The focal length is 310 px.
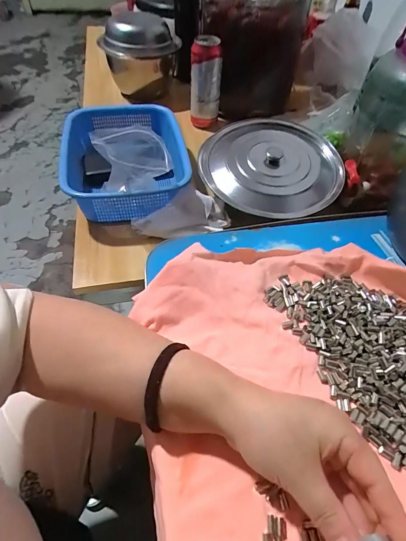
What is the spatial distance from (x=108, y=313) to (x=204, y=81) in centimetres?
63.5

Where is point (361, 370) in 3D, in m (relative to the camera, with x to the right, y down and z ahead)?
(0.147, 0.093, 0.287)

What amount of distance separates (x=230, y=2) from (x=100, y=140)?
50.5 cm

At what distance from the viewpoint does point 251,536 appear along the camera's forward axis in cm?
21.5

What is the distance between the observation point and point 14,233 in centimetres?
114.3

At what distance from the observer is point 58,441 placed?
1.152 ft

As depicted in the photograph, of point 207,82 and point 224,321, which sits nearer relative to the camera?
point 224,321

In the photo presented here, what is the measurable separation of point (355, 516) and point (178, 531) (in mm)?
121

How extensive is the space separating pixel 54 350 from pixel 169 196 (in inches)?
12.83

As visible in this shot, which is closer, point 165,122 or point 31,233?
point 165,122

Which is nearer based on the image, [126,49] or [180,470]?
[180,470]

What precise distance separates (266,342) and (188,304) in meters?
0.088

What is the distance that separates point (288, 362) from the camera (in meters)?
0.296

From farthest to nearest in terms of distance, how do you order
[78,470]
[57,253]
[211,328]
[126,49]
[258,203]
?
[57,253] > [126,49] > [258,203] > [78,470] > [211,328]

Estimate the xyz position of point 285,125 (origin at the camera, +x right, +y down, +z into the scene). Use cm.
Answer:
(15.1, -26.7, 58.0)

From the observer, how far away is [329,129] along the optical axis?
58.1 centimetres

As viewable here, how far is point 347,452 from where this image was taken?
195 millimetres

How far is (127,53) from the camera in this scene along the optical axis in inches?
30.12

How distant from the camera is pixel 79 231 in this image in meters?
0.500

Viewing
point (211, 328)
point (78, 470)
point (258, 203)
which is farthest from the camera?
point (258, 203)

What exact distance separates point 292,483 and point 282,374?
108mm

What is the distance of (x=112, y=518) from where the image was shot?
24.61 inches

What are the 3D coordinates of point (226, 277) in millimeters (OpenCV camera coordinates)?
(26, 8, 355)
